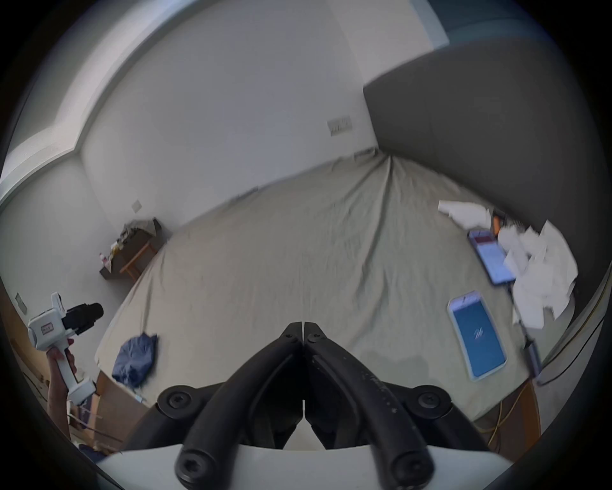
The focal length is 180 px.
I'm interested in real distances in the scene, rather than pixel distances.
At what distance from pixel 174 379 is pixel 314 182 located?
107.5cm

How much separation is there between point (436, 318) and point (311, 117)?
138.1 cm

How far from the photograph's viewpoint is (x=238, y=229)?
33.96 inches

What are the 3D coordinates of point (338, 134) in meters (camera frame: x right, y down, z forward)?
(0.247, -0.836, 1.185)

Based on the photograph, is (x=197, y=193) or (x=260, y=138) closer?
(x=260, y=138)

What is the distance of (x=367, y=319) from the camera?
0.30 m

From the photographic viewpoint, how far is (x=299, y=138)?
3.950ft

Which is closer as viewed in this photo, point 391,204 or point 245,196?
point 391,204

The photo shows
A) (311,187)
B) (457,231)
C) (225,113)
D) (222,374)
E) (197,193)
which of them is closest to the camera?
(222,374)

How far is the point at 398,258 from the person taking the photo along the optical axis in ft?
1.25

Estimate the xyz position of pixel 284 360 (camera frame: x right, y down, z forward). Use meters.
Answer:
(-0.010, 0.051, 0.069)

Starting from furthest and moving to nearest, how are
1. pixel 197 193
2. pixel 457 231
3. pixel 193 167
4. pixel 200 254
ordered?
pixel 197 193 > pixel 193 167 > pixel 200 254 > pixel 457 231

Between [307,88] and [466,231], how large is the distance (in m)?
1.31

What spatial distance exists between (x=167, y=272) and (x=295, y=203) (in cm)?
80.8

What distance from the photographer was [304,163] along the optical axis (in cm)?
132.1

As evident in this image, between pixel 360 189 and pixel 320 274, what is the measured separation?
1.540ft

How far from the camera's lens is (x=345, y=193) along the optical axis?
0.74 meters

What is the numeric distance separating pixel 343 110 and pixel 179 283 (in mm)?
1482

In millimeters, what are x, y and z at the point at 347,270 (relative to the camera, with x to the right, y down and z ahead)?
(97, 60, 414)

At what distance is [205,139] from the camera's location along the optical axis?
1.15m

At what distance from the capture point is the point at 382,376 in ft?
0.71

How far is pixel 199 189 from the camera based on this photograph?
140.5cm

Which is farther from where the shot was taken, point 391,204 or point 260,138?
point 260,138
